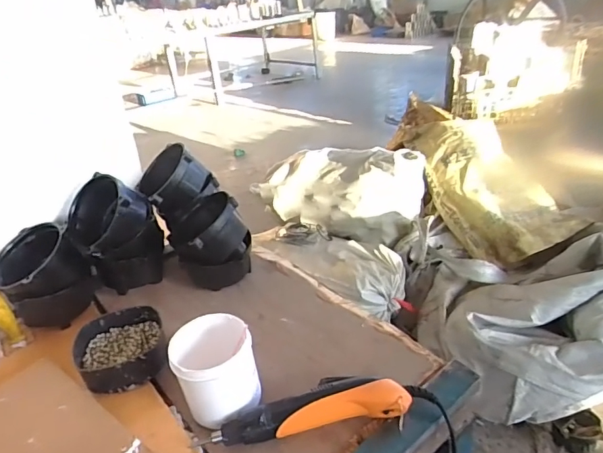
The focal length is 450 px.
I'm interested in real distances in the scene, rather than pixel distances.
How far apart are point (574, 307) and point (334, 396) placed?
1061mm

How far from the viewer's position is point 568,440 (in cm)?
134.6

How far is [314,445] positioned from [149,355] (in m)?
0.246

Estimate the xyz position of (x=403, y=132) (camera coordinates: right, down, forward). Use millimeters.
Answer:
(473, -436, 2103)

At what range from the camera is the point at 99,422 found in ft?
1.847

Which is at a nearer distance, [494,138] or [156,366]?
[156,366]

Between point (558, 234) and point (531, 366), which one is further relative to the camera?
point (558, 234)

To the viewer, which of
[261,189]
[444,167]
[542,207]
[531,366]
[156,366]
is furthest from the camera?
[261,189]

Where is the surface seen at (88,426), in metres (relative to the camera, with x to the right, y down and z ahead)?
(-0.261, 0.246, 0.558)

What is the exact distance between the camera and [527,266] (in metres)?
1.583

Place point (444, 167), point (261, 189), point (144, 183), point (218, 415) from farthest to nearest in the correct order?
point (261, 189) → point (444, 167) → point (144, 183) → point (218, 415)

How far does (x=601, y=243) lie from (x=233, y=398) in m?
1.411

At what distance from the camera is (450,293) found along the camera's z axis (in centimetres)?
151.7

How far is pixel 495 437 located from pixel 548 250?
2.087ft

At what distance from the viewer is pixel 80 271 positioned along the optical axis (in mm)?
786

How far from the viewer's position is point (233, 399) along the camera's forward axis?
1.766 feet

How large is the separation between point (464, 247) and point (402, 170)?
370 mm

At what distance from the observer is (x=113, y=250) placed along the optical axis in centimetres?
72.7

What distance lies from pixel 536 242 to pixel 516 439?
633mm

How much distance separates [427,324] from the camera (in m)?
1.582

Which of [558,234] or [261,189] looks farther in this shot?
[261,189]

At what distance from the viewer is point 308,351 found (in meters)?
0.659

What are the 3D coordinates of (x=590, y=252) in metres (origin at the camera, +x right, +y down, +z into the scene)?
(0.967, 0.087, 1.519)
